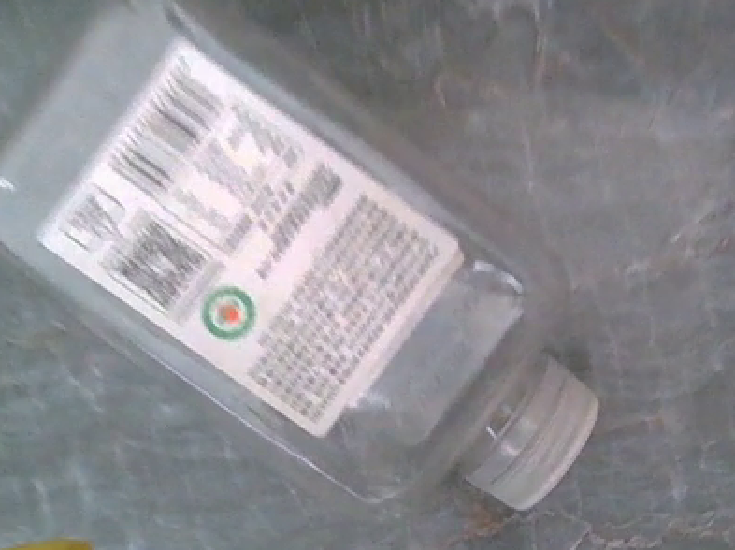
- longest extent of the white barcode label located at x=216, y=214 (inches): 3.4
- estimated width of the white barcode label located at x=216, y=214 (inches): 2.3
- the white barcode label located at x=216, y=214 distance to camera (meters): 0.178
